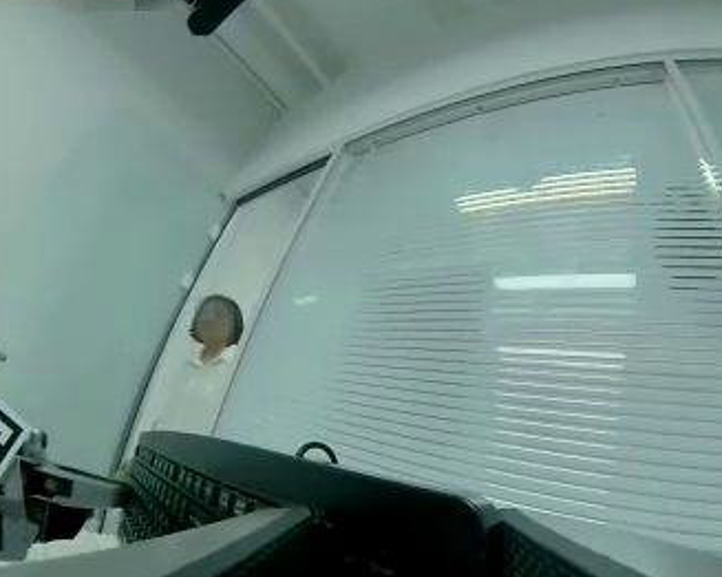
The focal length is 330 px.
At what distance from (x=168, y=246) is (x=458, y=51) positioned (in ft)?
5.62

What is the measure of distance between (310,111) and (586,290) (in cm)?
200.8

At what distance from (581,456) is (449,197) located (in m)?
0.69

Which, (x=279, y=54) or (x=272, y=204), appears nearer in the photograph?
(x=272, y=204)

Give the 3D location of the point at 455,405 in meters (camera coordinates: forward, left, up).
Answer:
(0.528, -0.161, -0.200)

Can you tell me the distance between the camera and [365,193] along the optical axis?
1.13m

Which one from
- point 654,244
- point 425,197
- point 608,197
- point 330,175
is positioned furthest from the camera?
point 330,175

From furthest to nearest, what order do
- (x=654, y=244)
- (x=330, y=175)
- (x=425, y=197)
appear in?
1. (x=330, y=175)
2. (x=425, y=197)
3. (x=654, y=244)

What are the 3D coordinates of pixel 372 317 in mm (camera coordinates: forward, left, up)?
(778, -25, -67)

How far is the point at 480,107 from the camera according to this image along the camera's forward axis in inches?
40.93

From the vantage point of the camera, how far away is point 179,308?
1.72 meters

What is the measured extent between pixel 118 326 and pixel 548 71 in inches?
80.80

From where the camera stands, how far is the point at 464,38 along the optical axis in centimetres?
142.8

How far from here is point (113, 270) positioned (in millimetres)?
1501

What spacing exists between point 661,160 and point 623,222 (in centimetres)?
20.6

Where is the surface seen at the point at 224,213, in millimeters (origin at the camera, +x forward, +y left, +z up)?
(1979, 821, 460)

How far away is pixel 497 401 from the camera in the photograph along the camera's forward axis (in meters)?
0.49

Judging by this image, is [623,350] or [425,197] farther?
[425,197]

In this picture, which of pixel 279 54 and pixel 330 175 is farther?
pixel 279 54

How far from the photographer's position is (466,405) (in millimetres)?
516

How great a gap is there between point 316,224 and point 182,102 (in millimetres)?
1431

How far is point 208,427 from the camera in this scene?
0.92m

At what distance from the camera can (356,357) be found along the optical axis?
2.409 ft
